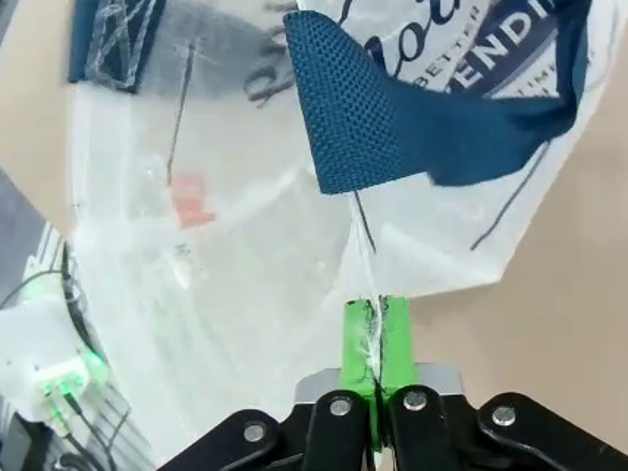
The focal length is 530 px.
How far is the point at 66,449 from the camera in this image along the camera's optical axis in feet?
2.548

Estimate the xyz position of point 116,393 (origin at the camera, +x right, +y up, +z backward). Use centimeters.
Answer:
(-28.5, -22.7, -70.6)

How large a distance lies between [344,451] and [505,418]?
3.2cm

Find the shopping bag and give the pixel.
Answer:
[231, 65]

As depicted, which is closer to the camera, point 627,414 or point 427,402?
point 427,402

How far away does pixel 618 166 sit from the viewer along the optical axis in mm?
307

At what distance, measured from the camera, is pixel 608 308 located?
315 millimetres

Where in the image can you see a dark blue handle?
[437,132]

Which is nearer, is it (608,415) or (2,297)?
(608,415)

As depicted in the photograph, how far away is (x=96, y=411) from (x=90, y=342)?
11.2cm

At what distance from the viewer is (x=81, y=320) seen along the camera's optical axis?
71.6 centimetres

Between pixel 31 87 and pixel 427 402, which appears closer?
pixel 427 402

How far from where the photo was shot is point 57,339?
2.306 feet

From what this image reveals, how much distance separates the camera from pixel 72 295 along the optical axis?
2.375ft

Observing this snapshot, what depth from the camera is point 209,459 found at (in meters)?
0.093

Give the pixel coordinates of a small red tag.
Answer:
[191,198]

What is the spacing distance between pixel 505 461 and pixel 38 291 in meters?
0.830

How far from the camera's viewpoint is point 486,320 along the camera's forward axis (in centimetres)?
35.2

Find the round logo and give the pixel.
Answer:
(486, 28)

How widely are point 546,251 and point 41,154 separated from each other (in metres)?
0.540

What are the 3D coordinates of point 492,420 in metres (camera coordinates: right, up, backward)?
(0.034, -0.036, -0.095)
